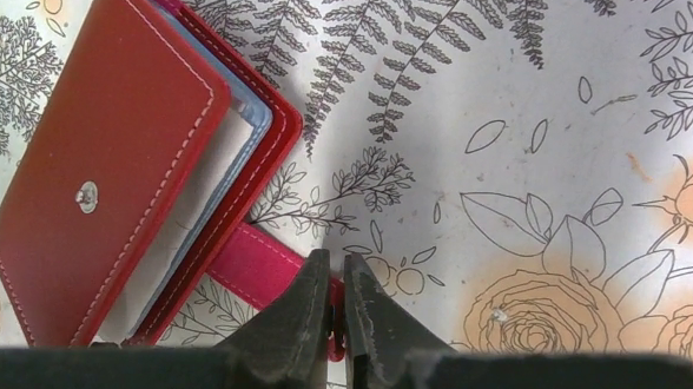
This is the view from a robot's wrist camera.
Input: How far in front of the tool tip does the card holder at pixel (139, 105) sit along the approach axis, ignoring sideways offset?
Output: 2.2 cm
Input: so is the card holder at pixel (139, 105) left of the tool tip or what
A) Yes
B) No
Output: A
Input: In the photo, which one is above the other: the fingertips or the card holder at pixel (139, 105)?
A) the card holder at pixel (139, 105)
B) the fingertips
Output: A
